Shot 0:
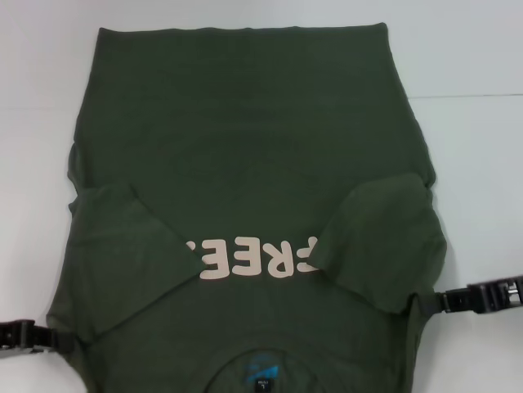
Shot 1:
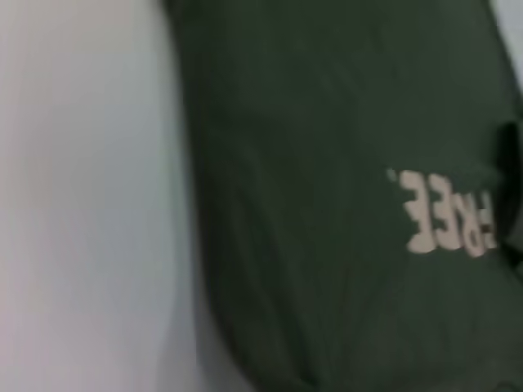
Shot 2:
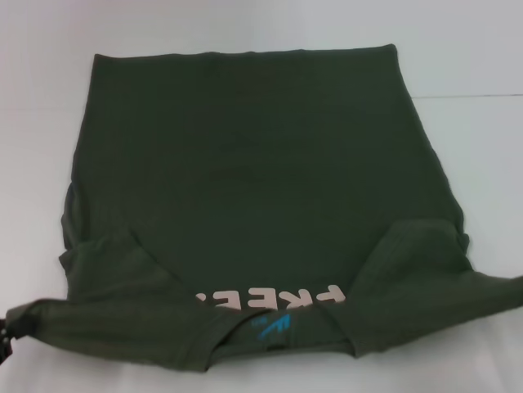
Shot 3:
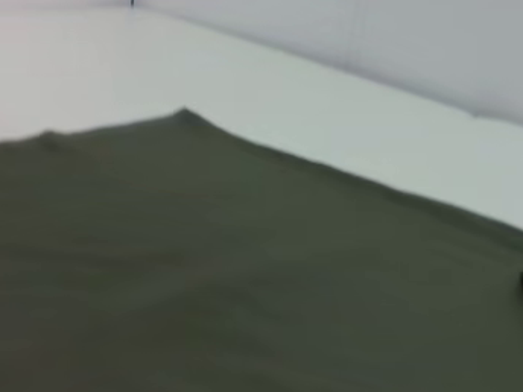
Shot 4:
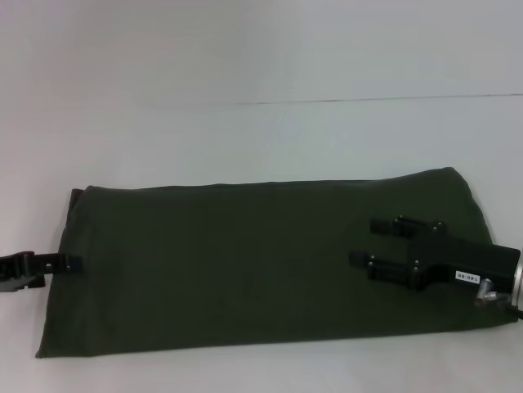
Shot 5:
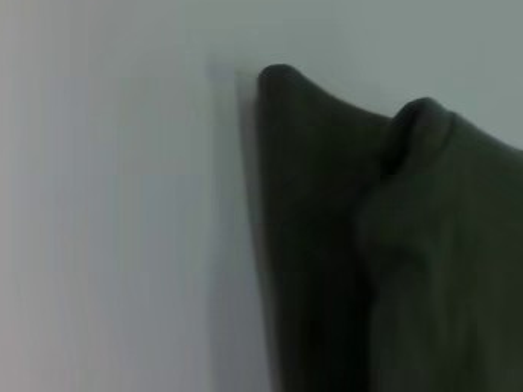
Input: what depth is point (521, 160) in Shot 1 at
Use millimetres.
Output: 482 millimeters
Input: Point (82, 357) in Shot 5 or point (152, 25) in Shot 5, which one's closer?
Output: point (82, 357) in Shot 5
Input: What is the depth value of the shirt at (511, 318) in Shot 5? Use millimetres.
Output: 271 millimeters
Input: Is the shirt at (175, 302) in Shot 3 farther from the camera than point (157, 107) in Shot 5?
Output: yes
